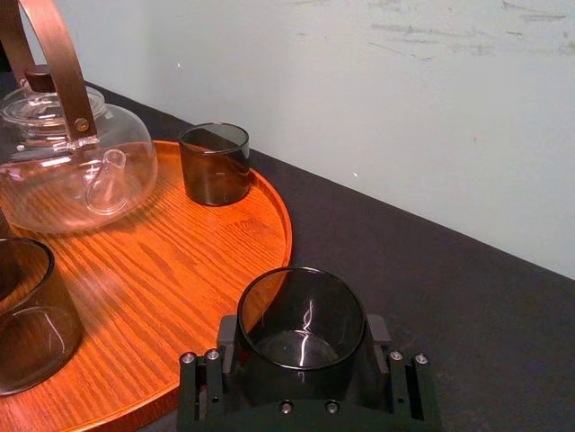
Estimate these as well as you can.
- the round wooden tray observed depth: 0.256 m
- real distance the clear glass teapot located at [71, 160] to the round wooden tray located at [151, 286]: 0.112 m
